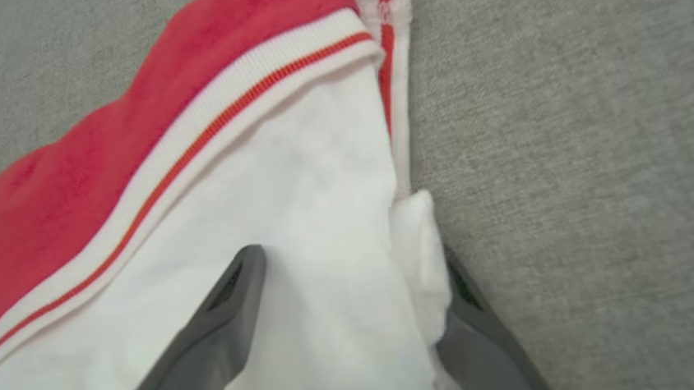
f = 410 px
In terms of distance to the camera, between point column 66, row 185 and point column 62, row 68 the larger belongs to point column 62, row 68.
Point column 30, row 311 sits 136 mm from the camera.
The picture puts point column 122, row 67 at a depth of 146 mm.
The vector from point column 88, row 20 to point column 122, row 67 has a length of 47 mm.
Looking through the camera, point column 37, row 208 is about 141 mm away.
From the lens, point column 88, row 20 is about 169 mm away.
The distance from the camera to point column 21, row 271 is 141 mm.
